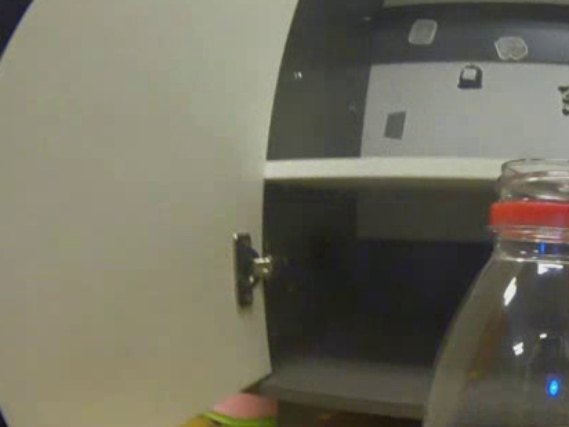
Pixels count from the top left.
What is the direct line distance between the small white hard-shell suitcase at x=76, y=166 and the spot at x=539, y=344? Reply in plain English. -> I can't spot any small white hard-shell suitcase.
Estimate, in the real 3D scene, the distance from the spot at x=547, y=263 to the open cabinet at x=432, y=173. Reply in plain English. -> Roughly 9.6 inches.
